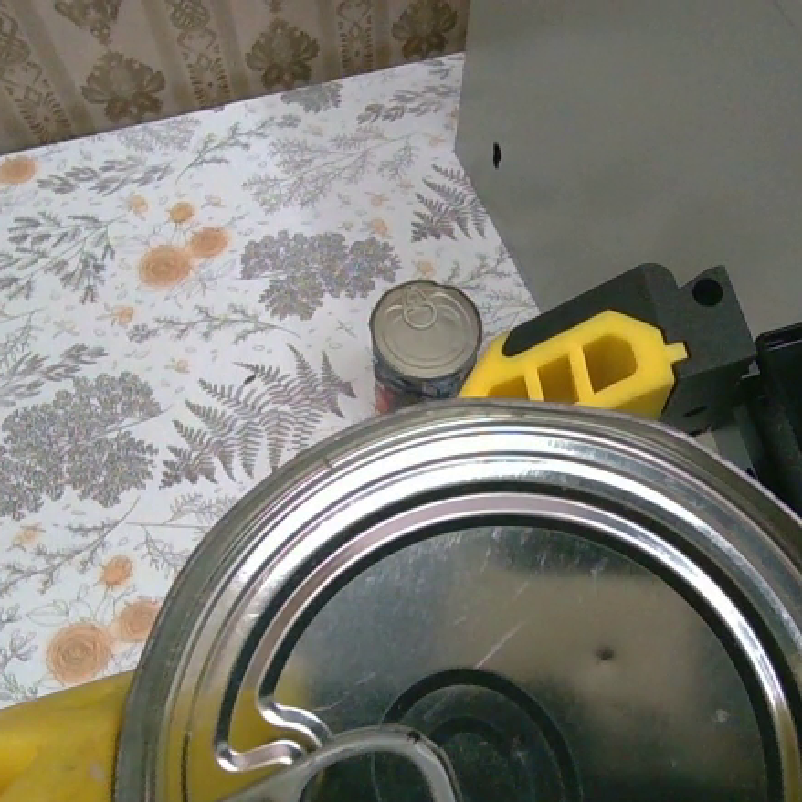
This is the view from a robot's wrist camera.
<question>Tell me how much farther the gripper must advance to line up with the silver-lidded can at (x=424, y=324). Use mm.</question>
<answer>389 millimetres</answer>
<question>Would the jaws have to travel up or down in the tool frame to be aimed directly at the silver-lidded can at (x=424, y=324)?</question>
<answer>down</answer>
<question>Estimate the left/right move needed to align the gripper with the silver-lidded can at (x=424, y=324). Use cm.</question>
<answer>left 5.2 centimetres</answer>
